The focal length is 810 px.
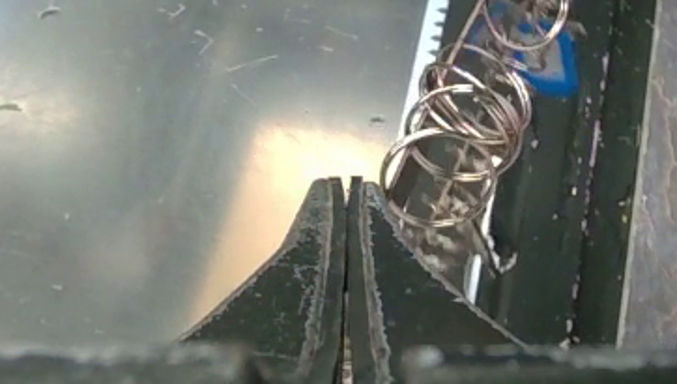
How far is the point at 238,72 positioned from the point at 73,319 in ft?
0.654

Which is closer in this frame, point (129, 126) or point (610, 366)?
point (610, 366)

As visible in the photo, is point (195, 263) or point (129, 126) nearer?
point (195, 263)

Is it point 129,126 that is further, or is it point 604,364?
point 129,126

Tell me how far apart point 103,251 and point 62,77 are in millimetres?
140

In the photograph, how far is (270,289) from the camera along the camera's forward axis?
95 mm

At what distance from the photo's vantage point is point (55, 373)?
3.5 cm

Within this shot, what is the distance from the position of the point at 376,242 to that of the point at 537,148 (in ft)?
1.427

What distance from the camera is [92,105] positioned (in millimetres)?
588

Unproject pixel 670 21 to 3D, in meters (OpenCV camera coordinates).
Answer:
(0.227, -0.116, 0.534)

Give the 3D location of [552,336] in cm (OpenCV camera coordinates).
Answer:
(12.9, 8.5, 49.3)

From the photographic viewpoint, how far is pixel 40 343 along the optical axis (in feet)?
1.792

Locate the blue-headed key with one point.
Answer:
[545, 64]

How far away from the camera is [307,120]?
0.556 metres

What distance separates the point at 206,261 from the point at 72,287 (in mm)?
94

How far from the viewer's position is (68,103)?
1.942 ft

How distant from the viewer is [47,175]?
1.899 feet

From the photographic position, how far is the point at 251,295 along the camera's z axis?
9.4 cm
